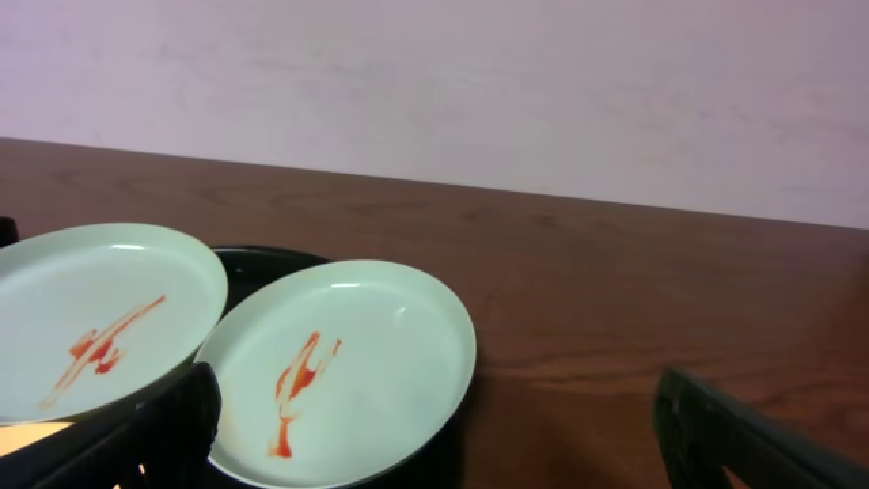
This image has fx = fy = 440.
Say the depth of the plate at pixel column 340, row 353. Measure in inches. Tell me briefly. Depth: 12.0 inches.
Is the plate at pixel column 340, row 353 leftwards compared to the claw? yes
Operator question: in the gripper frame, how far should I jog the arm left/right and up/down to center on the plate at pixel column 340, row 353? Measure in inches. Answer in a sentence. Move the gripper 2.5 inches to the left and 5.0 inches down.
